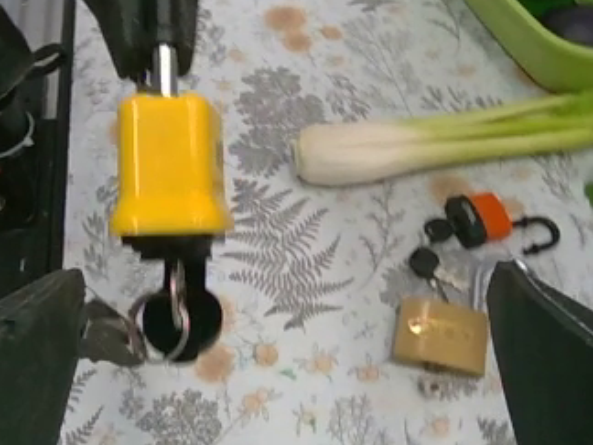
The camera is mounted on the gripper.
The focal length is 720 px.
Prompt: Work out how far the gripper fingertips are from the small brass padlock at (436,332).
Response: 404 millimetres.

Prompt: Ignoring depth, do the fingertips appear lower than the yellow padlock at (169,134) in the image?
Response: Yes.

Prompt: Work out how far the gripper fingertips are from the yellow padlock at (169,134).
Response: 49 millimetres.

